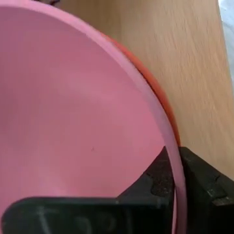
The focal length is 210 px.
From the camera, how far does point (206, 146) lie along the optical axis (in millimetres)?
169

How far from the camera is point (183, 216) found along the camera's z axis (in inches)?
3.00

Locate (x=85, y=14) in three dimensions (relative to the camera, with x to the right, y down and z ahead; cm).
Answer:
(-2.5, -8.5, 18.1)

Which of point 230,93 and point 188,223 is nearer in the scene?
point 188,223

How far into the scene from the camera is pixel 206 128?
0.545ft

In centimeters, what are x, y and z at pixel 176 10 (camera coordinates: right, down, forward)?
(4.5, -8.2, 15.5)

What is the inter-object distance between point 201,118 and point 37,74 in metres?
0.124

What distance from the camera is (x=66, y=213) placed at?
0.036 m

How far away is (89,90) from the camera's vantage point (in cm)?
13.2

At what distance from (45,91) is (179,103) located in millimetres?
101

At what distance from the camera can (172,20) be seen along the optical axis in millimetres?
158

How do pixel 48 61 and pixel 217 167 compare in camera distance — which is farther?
pixel 217 167

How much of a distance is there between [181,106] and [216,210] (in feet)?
0.426

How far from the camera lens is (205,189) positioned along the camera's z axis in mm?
58

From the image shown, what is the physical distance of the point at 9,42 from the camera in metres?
0.125

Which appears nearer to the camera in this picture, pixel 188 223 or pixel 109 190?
pixel 188 223

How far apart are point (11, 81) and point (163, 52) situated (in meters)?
0.109
